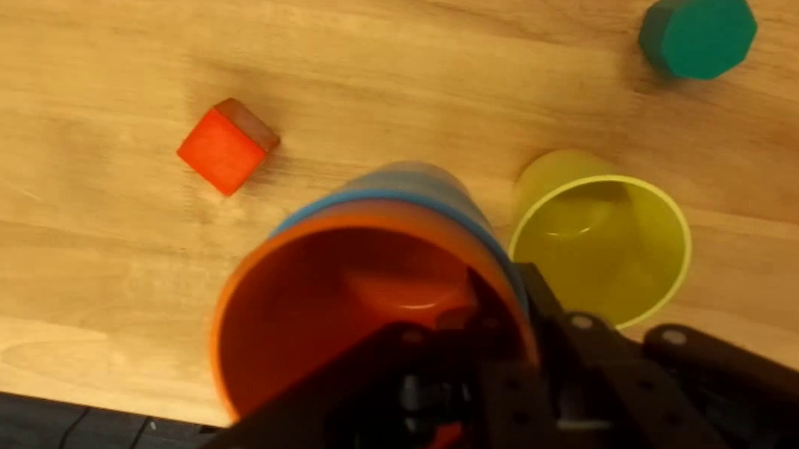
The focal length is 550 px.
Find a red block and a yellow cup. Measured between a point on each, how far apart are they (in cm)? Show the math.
Red block: at (225, 147), depth ≈ 29.8 cm
Yellow cup: at (601, 233), depth ≈ 31.4 cm
Offset across the image ≈ 21.3 cm
Depth offset = 31.4 − 29.8 = 1.6 cm
Distance = √(offset across the image² + depth offset²) = √(21.3² + 1.6²) = 21.4 cm
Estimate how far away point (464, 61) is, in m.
0.296
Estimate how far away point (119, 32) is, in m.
0.306
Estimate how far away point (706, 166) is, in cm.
30.7
